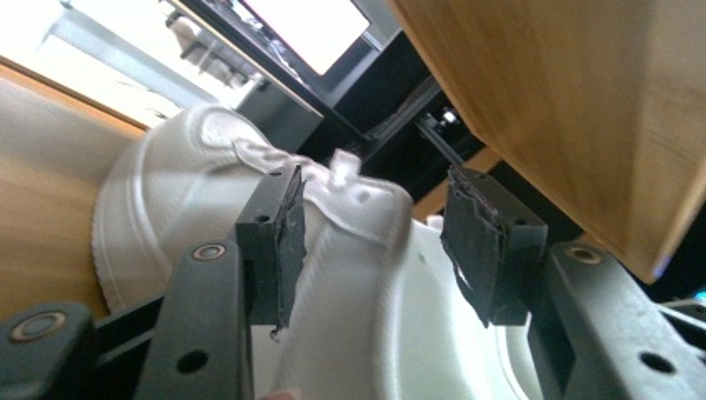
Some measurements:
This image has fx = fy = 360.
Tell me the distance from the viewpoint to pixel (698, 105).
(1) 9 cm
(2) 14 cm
(1)

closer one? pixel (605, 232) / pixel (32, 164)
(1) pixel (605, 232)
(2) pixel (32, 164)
(2)

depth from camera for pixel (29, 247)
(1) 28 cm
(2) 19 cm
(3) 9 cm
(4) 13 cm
(4)

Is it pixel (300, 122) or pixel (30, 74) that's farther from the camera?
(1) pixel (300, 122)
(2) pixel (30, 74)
(1)

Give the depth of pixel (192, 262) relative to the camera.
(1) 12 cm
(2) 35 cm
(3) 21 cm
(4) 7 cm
(4)

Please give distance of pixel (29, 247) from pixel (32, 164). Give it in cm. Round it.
5 cm

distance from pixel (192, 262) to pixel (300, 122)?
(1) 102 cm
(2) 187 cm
(2)

